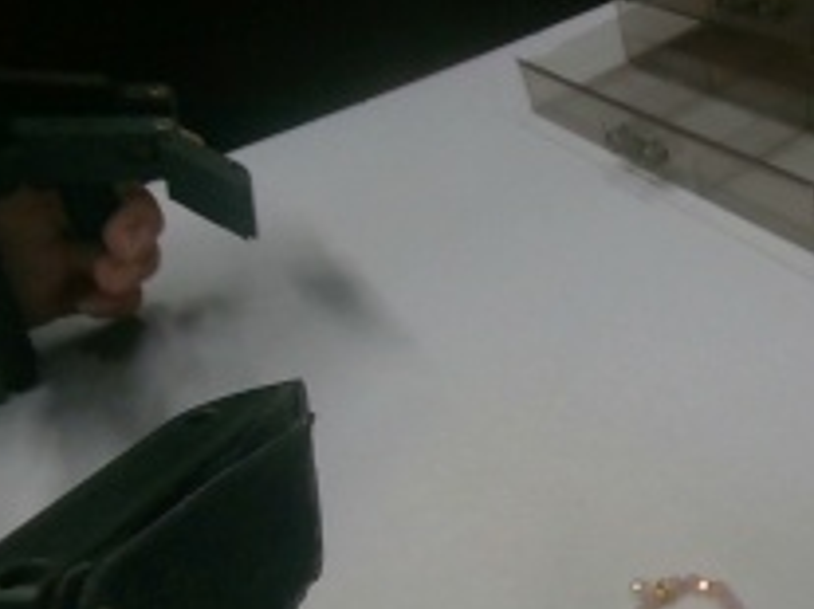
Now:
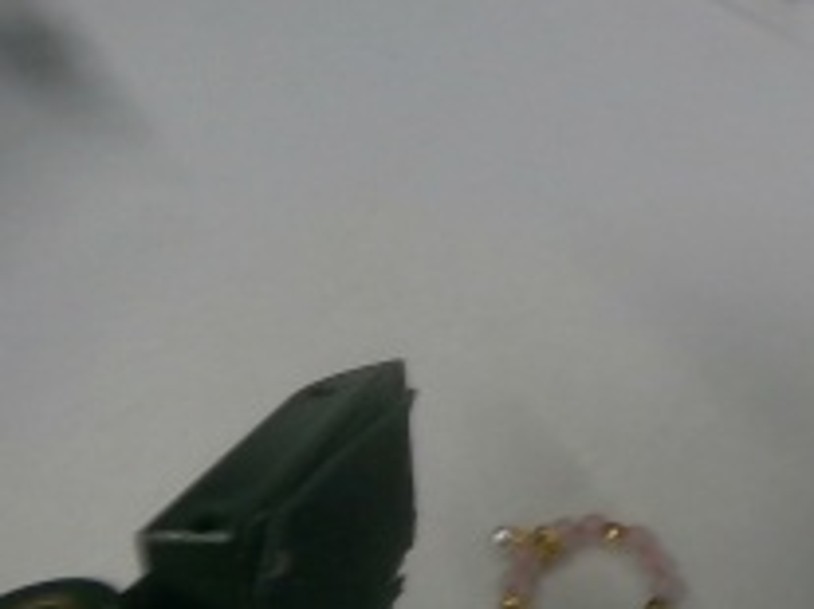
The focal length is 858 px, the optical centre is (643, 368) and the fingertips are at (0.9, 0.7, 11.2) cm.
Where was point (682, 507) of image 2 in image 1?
[748, 571]
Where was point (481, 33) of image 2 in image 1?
[624, 282]
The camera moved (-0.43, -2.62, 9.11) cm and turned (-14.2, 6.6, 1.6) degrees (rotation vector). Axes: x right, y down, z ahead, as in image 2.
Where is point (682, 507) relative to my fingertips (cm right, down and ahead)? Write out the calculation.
In image 1: (748, 571)
Lens distortion: small
With the camera's turn undone = (748, 571) rotated by (14.2, -6.6, -1.6) degrees = (649, 352)
Parallax in y = 352 − 507 = -155 px
Pixels from centre = 352 − 368 = -16 px
Depth = (focal length × move down − pixels from centre × move ahead) / parallax = (858 × (-2.62) − (-16) × 9.11) / (-155) = (-2247.96 − (-145.76)) / (-155) = -2102.2 / (-155) = 13.6 cm
Right of the camera = (x − centre x) × depth / focal length = (682 − 643) × 13.6 / 858 = 0.6 cm
Down from the camera = (y − centre y) × depth / focal length = (507 − 368) × 13.6 / 858 = 2.2 cm
Offset = (right, down, depth) − fingertips = (0.6, 2.2, 13.6) − (0.9, 0.7, 11.2) = (-0.3, 1.5, 2.4) cm
Is that point where the fingertips would close? no
